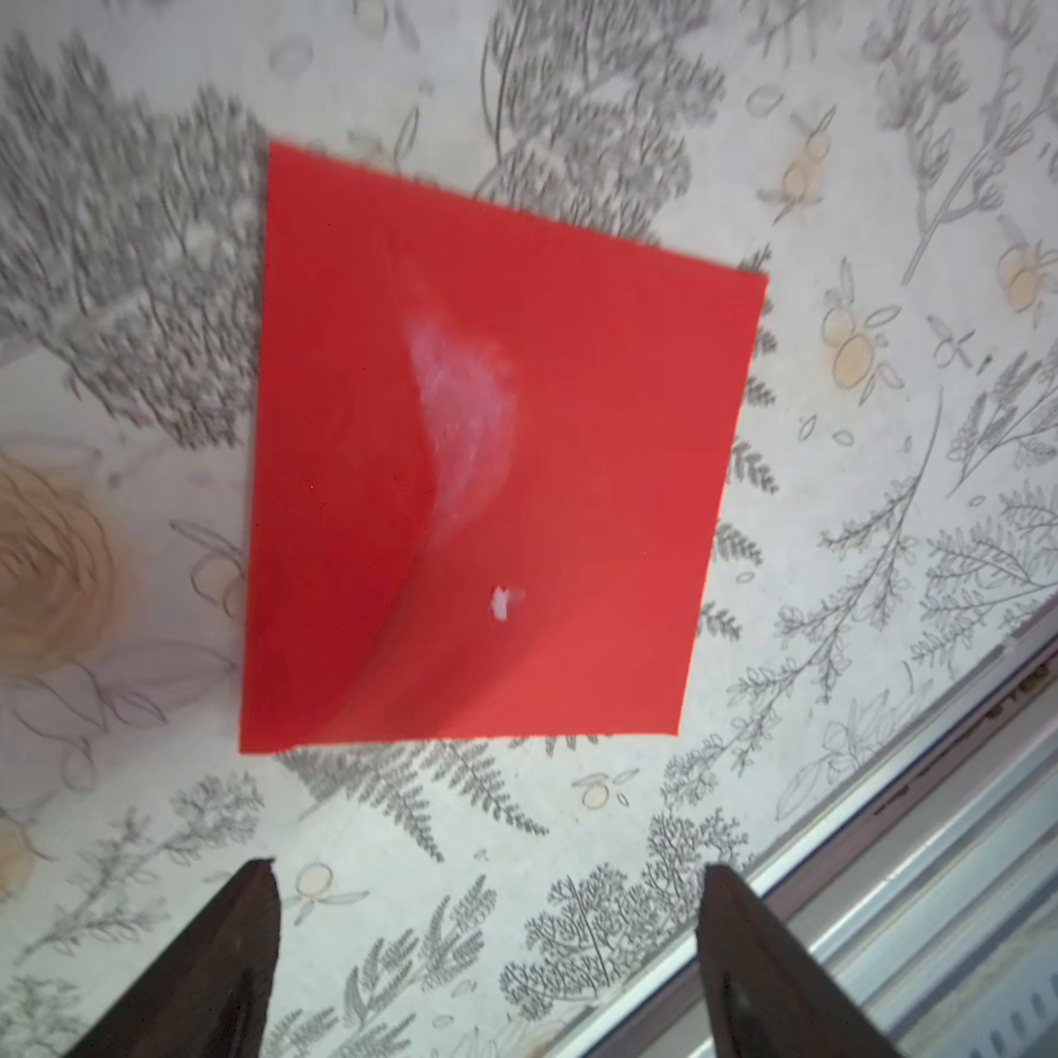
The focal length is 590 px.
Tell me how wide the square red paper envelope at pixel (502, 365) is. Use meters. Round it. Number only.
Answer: 0.11
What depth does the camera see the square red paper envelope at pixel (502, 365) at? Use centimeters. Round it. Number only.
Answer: 12
